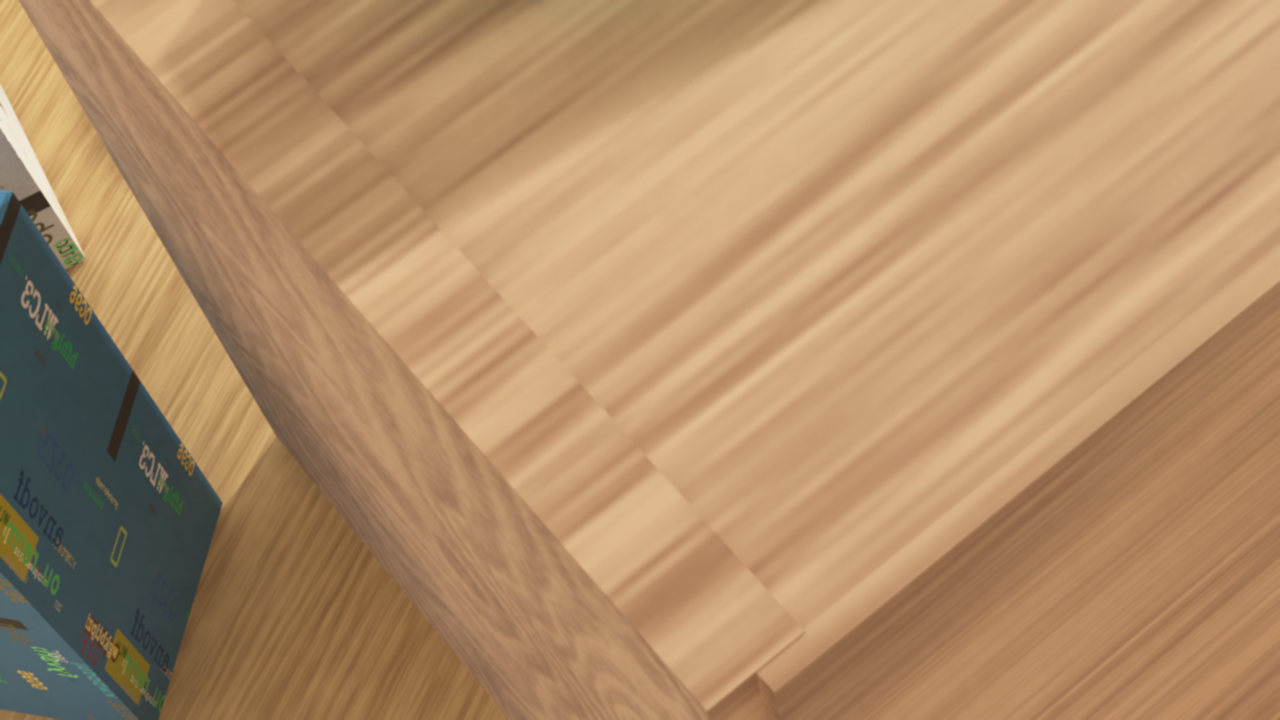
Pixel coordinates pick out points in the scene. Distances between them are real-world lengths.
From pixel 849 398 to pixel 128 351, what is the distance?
355 mm

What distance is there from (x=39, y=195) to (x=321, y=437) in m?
0.147

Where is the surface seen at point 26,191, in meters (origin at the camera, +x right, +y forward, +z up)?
(-0.152, 0.619, 0.042)

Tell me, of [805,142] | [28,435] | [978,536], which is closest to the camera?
[978,536]

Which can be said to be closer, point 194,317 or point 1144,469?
point 1144,469

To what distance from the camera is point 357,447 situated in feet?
1.521

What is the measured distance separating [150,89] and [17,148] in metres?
0.257

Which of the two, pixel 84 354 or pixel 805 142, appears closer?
pixel 805 142

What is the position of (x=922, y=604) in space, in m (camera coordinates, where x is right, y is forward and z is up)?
(0.036, 0.321, -0.031)

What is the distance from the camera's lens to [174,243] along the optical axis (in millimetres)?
510

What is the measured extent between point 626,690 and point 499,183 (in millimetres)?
76

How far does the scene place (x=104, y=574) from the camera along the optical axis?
550 mm

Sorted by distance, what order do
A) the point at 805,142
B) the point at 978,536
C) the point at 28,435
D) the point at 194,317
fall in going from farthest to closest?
the point at 194,317 → the point at 28,435 → the point at 805,142 → the point at 978,536

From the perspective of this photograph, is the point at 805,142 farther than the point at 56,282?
No

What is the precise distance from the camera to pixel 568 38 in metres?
0.352

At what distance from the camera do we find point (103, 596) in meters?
0.551

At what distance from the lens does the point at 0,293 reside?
481 mm

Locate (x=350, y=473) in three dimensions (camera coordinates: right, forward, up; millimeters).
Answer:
(-59, 513, -23)

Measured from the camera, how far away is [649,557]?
0.315 m

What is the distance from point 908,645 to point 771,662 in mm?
29

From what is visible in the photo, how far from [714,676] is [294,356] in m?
0.166

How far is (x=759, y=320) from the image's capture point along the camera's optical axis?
0.329 metres

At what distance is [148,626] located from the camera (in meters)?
0.579
